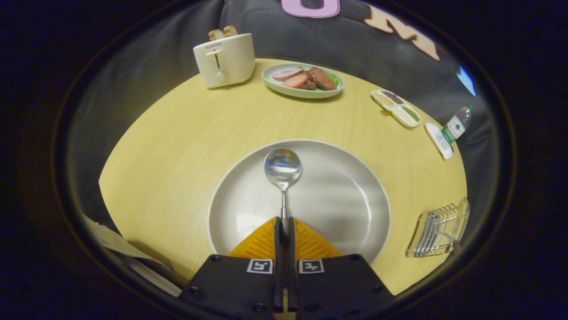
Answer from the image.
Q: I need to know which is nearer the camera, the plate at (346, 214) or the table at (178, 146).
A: The plate
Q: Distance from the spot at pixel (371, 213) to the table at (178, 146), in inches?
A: 13.3 inches
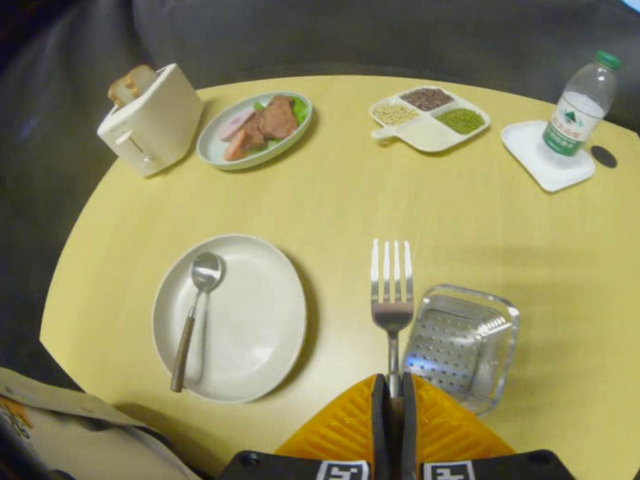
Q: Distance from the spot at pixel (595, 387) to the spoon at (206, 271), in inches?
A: 19.4 inches
